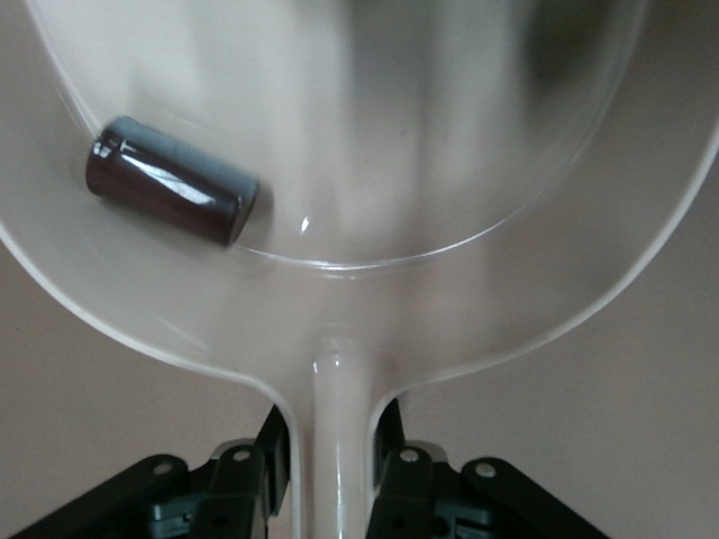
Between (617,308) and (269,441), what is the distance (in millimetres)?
161

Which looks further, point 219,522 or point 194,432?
point 194,432

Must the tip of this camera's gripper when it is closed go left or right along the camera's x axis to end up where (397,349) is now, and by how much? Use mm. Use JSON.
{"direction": "right", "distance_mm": 22}

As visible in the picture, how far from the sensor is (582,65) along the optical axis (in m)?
0.15

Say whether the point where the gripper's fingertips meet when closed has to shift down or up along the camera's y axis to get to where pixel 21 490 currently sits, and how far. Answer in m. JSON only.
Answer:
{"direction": "down", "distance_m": 0.062}

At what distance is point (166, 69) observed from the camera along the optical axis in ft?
0.52

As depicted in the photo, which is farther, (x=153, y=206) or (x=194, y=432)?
(x=194, y=432)

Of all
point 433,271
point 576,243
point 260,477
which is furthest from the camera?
point 433,271

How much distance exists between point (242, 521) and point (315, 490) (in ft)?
0.18

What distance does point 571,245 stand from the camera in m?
0.15

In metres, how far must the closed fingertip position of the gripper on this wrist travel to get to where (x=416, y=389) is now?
0.06

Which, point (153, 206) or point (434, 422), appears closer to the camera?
point (153, 206)

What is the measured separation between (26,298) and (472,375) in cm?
21.2

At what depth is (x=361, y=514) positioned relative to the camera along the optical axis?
13.5 centimetres

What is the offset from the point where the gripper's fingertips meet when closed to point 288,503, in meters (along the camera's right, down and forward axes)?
(-0.031, 0.066, 0.077)

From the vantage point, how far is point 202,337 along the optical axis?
0.481 ft

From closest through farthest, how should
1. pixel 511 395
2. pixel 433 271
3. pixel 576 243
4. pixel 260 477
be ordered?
pixel 260 477 → pixel 576 243 → pixel 433 271 → pixel 511 395

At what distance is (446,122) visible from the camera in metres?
0.16

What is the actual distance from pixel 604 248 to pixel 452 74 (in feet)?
0.27

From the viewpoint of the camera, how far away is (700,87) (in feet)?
0.40

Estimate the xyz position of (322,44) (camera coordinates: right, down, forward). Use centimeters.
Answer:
(-1.4, -8.2, 15.4)

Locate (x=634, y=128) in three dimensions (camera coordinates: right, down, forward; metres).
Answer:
(0.089, -0.048, 0.142)

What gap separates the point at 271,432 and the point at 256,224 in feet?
0.28

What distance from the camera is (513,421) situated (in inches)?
8.72

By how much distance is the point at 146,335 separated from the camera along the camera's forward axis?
13.6 centimetres

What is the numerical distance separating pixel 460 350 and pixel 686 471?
185 mm

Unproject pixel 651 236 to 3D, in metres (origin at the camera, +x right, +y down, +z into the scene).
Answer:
(0.085, -0.011, 0.128)
